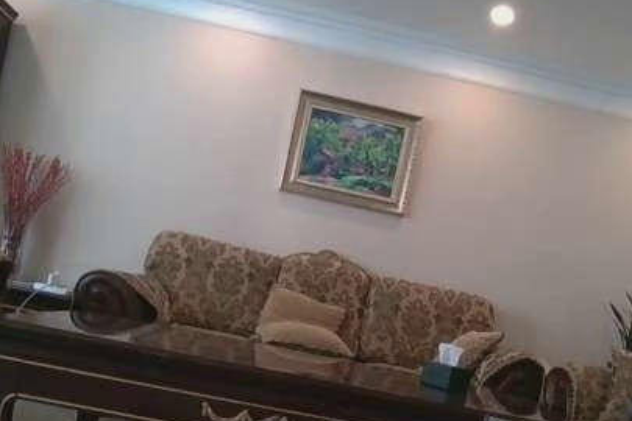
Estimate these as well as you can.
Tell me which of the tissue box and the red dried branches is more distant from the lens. The red dried branches
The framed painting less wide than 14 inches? No
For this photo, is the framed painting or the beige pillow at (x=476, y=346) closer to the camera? The beige pillow
